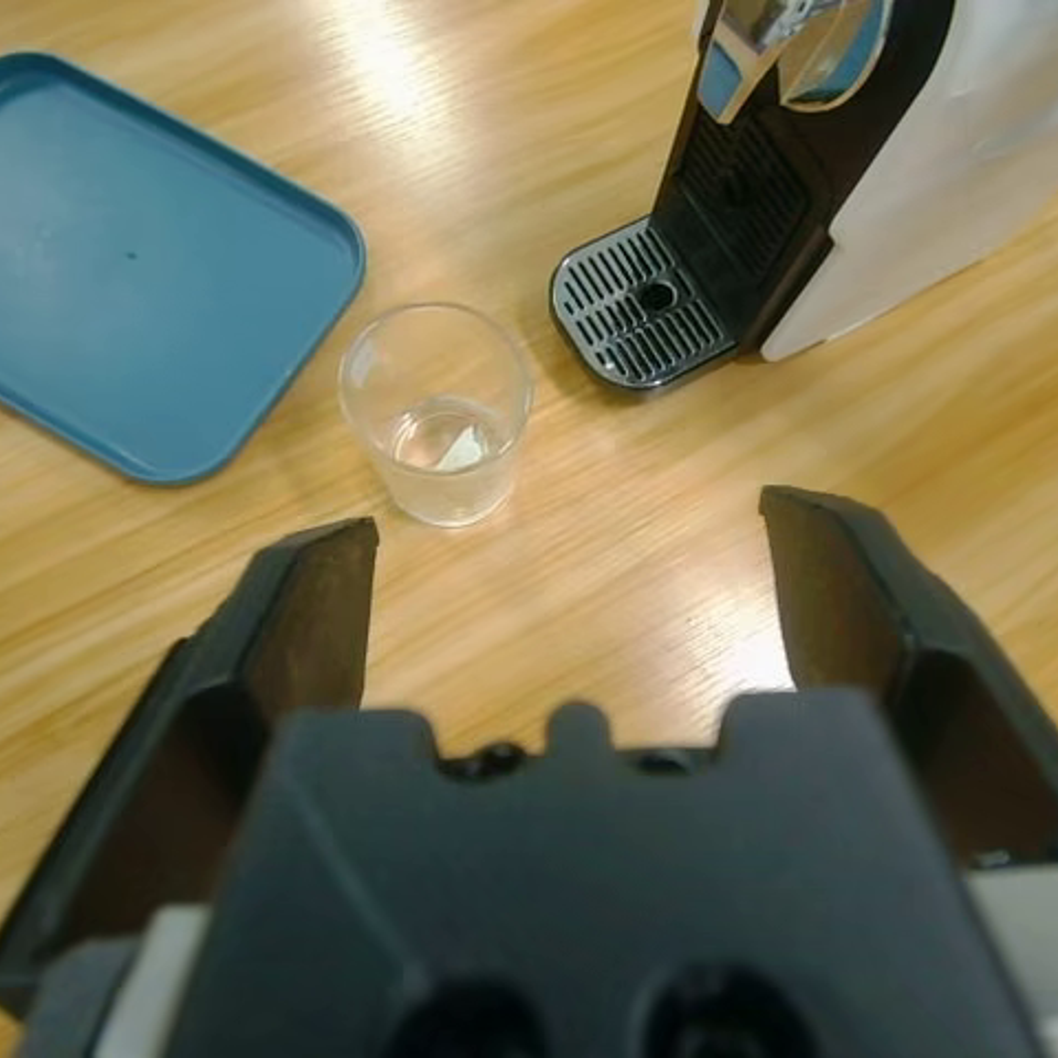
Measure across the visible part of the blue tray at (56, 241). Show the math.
Physical size: about 17.2 cm
Opposite edges: (8, 403), (173, 119)
Apparent size = sqrt((173 - 8)^2 + (403 - 119)^2) = 328 px
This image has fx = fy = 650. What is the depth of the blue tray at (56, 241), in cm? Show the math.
Distance from the camera = focal length * physical size / apparent size = 650 * 17.2 / 328 = 34.1 cm
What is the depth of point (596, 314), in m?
0.330
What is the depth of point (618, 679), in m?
0.315
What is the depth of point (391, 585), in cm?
31.2
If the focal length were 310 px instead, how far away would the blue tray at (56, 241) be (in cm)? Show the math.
Distance from the camera = focal length * physical size / apparent size = 310 * 17.2 / 328 = 16.3 cm
